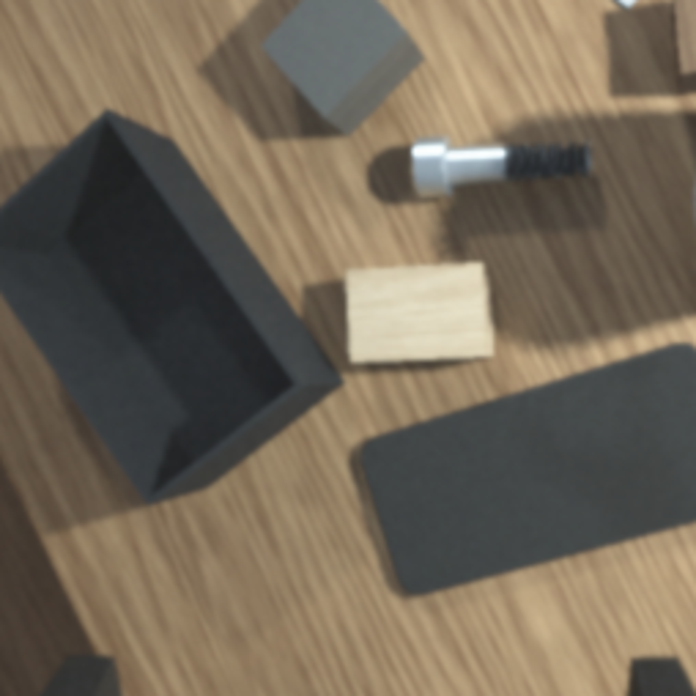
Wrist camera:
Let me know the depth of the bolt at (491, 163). 40.0cm
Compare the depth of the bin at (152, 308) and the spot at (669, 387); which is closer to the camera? the spot at (669, 387)
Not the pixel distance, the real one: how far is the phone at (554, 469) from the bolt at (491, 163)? 13.2cm
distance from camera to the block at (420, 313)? 40.2cm
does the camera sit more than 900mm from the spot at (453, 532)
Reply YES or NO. NO
